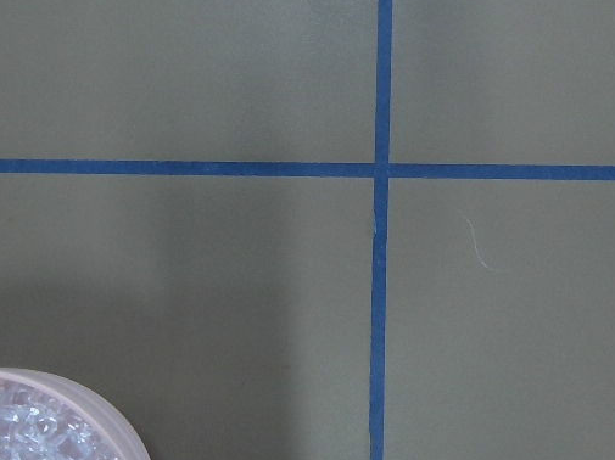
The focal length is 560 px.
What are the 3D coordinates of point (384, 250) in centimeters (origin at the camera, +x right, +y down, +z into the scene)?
(5.4, 1.4, 39.5)

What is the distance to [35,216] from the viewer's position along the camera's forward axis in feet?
1.354

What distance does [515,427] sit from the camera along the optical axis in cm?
38.6

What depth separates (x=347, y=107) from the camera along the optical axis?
400 millimetres

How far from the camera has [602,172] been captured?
387 millimetres

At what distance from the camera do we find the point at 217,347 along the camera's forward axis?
1.316ft

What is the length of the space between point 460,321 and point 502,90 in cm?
16.4

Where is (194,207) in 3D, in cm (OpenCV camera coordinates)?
(-8.1, -1.6, 40.5)

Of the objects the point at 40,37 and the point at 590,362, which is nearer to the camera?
the point at 590,362

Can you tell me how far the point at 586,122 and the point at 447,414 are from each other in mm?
224

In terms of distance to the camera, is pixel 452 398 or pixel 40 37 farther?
pixel 40 37

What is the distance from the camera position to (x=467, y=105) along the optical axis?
39.4 cm

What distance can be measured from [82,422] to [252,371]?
0.373ft

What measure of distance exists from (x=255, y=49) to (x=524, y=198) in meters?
0.218

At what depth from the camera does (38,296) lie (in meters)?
0.411

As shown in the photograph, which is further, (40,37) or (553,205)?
(40,37)

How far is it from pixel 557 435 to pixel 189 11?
39.5cm

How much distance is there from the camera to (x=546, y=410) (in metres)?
0.385

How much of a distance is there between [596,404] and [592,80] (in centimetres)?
22.3

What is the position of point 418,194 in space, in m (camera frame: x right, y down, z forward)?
(0.078, -0.025, 0.395)

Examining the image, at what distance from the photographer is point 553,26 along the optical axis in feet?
1.285
